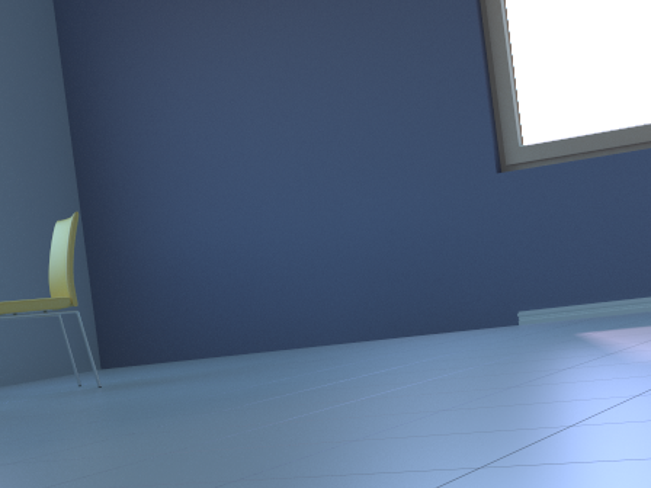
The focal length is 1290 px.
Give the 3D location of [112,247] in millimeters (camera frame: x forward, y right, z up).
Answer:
(7122, -1153, -23)

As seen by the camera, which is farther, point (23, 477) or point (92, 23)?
point (92, 23)

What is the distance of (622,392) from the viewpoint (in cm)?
235

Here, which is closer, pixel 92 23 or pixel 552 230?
pixel 552 230

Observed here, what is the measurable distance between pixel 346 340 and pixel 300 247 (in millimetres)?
530

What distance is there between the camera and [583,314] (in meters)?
5.76

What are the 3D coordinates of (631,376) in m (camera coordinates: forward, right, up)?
(2.64, 0.64, -0.28)

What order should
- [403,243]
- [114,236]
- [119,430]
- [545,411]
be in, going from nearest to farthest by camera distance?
[545,411] → [119,430] → [403,243] → [114,236]

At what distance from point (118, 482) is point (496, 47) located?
4.33 m

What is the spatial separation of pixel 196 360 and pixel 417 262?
51.4 inches

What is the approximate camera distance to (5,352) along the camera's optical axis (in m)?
6.60

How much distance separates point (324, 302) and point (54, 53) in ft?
6.99

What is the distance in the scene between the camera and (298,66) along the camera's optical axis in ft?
21.3

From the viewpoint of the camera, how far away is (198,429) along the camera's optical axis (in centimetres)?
276

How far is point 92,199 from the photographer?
7.18m

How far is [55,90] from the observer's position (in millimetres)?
7193

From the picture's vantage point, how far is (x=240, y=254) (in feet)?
22.0

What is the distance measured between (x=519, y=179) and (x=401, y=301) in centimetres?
84

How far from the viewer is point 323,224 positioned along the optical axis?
645cm

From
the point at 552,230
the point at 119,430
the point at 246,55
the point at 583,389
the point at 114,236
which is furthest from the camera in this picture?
the point at 114,236

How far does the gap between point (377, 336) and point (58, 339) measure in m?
1.78

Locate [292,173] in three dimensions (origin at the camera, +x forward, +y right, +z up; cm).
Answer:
(653, -16, 35)
